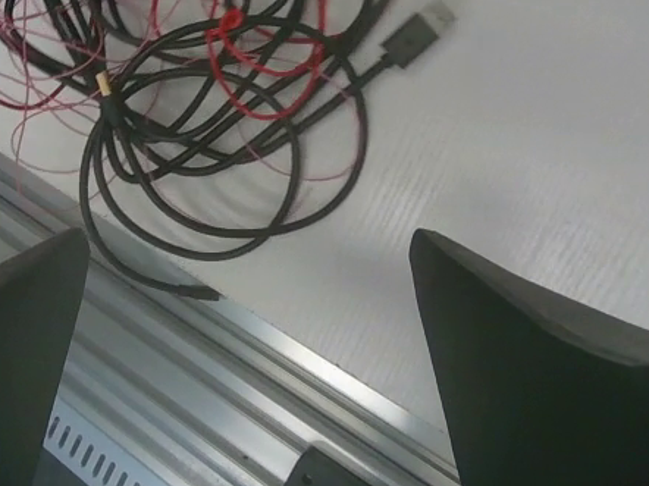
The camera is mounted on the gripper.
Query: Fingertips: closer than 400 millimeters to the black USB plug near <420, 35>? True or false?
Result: true
